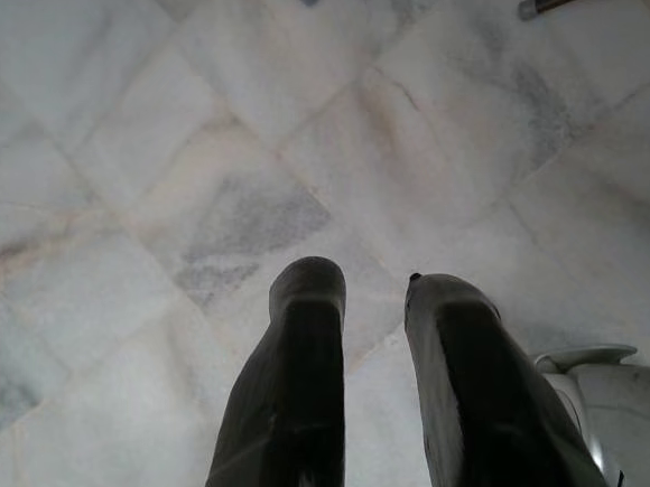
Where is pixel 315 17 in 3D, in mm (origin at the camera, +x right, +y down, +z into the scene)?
(-14, -344, 686)

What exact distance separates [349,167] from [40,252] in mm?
515

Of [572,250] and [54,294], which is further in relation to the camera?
[54,294]

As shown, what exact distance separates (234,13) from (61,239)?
0.452 metres

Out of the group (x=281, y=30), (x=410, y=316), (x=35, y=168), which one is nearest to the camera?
(x=410, y=316)

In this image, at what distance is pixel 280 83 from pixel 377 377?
0.454m

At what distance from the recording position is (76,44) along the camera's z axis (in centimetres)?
78.9

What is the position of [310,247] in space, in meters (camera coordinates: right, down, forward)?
(-0.020, 0.006, 0.666)

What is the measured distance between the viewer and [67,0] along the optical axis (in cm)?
80.7

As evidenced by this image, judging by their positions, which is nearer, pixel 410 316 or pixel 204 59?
pixel 410 316

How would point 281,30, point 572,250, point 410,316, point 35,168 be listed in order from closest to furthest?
point 410,316
point 572,250
point 281,30
point 35,168

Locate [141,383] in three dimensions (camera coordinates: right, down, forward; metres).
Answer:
(-0.277, 0.212, 0.698)

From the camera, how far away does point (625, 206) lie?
600 mm

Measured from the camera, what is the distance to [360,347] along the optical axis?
2.118ft

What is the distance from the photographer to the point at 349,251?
0.656m

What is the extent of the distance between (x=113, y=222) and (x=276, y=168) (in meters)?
0.274

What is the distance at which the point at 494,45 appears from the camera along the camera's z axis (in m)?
0.640

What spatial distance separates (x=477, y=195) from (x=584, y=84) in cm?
21.1

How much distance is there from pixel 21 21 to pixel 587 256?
3.317 ft

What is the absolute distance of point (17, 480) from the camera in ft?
2.374

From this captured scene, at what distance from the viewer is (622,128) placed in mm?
605

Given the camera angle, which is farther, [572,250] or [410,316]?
[572,250]

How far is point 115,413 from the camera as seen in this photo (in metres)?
0.703
